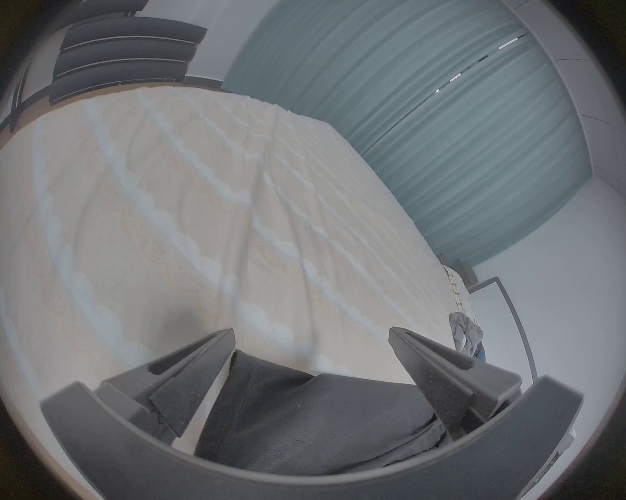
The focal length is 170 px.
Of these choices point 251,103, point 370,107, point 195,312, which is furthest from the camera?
point 370,107

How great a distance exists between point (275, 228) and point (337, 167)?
39.9 cm

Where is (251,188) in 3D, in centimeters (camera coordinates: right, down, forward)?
(-7.3, -7.3, 18.7)

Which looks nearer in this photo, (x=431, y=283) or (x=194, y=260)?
(x=194, y=260)

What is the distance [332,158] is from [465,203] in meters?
1.489

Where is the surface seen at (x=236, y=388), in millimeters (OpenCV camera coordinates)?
(-48, 87, 82)

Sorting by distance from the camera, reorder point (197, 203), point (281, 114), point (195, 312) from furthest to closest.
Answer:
point (281, 114)
point (197, 203)
point (195, 312)

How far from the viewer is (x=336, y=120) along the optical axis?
1203 mm

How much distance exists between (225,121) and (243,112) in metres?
0.093

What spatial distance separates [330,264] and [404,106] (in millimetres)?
1537

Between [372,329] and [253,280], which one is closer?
[253,280]

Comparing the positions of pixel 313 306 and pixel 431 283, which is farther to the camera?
pixel 431 283

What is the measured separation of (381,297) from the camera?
0.874 feet

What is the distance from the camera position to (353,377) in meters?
0.148

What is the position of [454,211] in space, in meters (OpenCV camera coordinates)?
(1.304, -0.358, 1.255)

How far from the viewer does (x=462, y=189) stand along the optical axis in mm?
1127

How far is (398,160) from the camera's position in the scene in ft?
3.937

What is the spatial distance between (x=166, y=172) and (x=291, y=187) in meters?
0.171

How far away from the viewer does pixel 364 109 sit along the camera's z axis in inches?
42.88

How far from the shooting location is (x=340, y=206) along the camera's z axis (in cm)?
33.7

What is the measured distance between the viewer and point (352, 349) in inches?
6.68

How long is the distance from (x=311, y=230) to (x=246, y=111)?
316 mm

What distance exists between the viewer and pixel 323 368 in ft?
0.445
